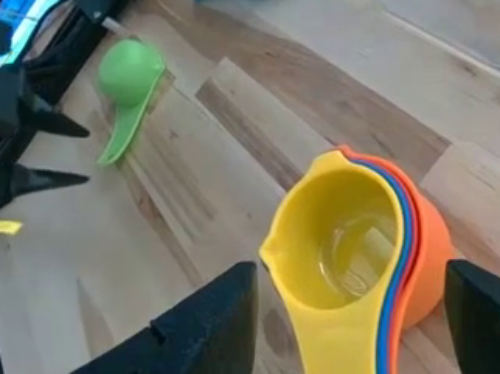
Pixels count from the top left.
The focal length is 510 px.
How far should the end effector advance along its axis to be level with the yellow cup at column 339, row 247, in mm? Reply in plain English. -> Looking down the gripper's axis, the fingertips are behind the yellow cup at column 339, row 247 by 149 millimetres.
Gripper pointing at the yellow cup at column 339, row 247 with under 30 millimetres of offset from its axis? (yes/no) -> no
